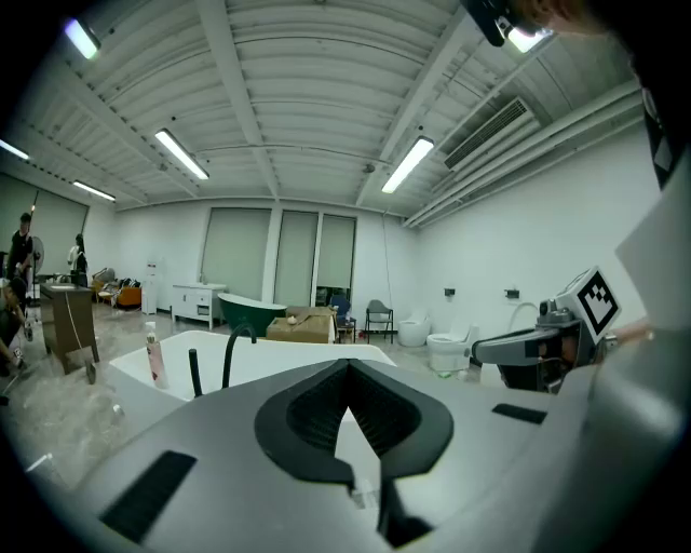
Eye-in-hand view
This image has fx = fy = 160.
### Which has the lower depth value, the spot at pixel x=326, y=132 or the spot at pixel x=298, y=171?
the spot at pixel x=326, y=132

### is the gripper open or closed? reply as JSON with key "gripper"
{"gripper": "closed"}

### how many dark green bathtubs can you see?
There is one dark green bathtub.

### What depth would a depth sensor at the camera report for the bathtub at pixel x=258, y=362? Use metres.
approximately 0.79 metres

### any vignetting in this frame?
Yes, the corners are black from the fisheye lens.

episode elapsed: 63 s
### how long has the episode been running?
It has been running for 63 s.

